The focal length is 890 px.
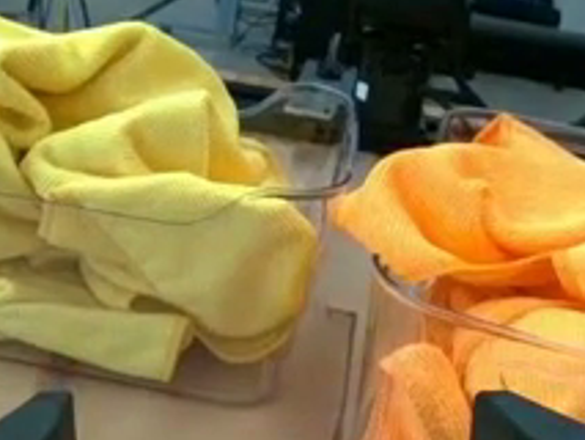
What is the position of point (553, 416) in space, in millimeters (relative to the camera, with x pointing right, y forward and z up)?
(28, 99, -21)

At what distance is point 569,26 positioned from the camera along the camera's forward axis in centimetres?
107.0

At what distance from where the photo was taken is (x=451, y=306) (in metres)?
0.33

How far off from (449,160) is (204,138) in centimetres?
9.8

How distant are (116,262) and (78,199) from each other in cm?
3.6

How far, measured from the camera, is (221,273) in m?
0.36

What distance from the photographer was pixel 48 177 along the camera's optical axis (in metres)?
0.34

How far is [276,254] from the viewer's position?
1.167ft

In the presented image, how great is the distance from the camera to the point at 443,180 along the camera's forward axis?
359 mm

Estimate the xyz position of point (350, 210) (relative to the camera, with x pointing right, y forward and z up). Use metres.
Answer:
(0.022, 0.365, 0.004)

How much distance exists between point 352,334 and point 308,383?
0.06 m

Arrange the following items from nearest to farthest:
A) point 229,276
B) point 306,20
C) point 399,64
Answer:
point 229,276, point 399,64, point 306,20

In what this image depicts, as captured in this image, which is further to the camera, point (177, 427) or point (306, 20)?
point (306, 20)

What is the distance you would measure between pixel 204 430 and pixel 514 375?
14.1 centimetres

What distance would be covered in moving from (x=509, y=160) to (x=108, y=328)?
0.593ft

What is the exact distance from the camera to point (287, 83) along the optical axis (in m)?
0.79

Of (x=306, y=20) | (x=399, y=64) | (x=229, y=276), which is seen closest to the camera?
(x=229, y=276)

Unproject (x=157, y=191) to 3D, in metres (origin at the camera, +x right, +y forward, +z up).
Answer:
(-0.051, 0.332, 0.011)

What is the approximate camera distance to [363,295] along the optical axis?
0.50 m

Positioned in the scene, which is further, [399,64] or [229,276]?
[399,64]

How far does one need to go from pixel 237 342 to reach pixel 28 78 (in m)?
0.14

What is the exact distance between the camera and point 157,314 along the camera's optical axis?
0.37m
